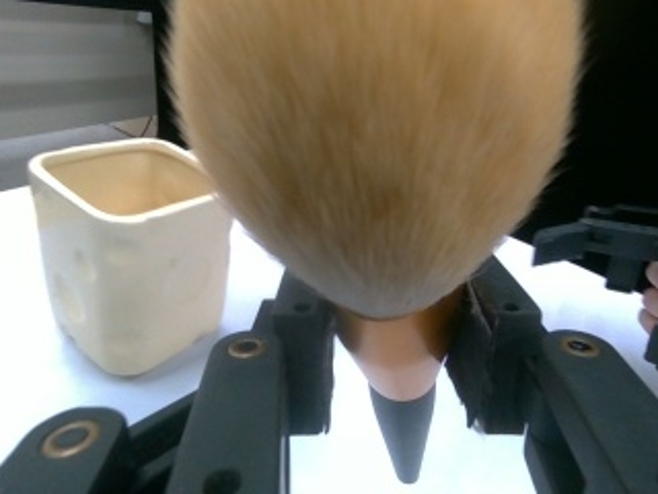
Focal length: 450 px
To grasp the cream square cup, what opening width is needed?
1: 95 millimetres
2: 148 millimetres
1: 95 millimetres
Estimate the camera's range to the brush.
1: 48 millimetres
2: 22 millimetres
1: 48 millimetres
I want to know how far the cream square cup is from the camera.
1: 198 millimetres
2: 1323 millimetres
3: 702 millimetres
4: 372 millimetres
1: 198 millimetres
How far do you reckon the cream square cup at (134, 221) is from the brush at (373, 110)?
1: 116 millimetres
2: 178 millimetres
2: 178 millimetres
